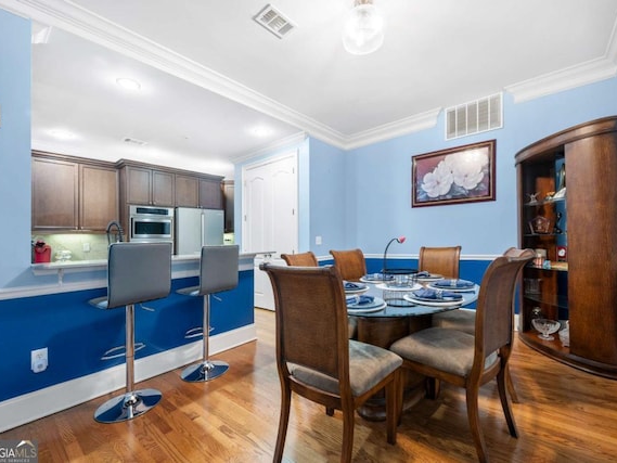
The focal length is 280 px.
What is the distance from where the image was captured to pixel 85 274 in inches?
78.1

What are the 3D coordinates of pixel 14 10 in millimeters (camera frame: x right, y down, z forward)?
(-1803, -1360, 1768)

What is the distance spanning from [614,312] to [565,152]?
129 cm

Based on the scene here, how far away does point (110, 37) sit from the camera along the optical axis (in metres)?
2.12

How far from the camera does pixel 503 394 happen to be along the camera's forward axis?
1.45 metres

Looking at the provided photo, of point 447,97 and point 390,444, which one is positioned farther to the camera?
point 447,97

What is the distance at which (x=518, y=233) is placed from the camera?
2.81 m

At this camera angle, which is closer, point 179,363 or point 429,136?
point 179,363

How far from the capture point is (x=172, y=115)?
330 cm

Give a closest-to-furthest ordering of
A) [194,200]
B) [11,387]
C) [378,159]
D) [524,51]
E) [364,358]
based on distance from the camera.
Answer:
[364,358] < [11,387] < [524,51] < [378,159] < [194,200]

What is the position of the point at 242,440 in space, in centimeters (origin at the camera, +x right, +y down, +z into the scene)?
(-36, 114, 154)

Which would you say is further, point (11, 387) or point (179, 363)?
point (179, 363)

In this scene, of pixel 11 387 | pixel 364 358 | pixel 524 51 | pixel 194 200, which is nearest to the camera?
pixel 364 358

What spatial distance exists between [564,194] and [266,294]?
3.70 m

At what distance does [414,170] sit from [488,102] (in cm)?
109

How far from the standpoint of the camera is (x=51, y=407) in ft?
5.96

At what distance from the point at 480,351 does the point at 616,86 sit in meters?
3.01

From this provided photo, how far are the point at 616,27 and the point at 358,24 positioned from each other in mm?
2115

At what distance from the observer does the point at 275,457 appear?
1.31 m

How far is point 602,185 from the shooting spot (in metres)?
2.05

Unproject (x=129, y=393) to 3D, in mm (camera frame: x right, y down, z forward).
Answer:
(-1187, 1075, 1893)

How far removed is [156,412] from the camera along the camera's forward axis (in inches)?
71.2

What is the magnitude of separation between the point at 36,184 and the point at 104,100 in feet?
6.56
